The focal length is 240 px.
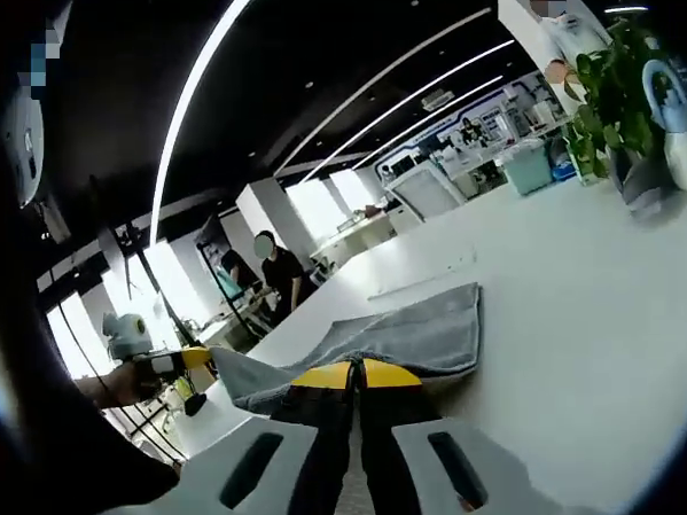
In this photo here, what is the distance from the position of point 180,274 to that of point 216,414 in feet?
14.61

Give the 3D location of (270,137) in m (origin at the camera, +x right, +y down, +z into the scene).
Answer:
(-1.237, -2.008, 3.591)

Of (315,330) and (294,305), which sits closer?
(315,330)

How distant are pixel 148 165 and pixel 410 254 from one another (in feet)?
10.96

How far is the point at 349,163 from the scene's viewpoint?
5.64m

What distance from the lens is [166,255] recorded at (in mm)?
3826

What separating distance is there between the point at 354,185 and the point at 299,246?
2.18 metres

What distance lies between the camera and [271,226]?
14.563ft

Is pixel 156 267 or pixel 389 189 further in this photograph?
pixel 156 267

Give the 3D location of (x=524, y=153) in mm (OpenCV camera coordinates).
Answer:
(518, -298, 507)

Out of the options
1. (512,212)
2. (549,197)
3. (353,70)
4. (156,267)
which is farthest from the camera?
(156,267)

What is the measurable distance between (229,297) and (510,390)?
6.864ft

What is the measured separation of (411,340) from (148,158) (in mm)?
3416

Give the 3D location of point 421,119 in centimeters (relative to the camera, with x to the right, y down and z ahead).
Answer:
(201.9, -358.2, 538.3)

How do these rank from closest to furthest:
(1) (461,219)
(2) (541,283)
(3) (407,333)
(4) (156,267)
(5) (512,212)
(2) (541,283) < (3) (407,333) < (5) (512,212) < (1) (461,219) < (4) (156,267)

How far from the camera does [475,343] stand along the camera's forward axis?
0.25m

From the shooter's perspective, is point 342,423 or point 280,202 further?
point 280,202

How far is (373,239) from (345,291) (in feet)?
9.56

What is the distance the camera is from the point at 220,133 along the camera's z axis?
2762 mm

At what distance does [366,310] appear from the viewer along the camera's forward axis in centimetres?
57.0

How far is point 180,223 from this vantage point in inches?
163.83

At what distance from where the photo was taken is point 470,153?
2714 millimetres

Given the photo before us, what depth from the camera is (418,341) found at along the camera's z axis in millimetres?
328
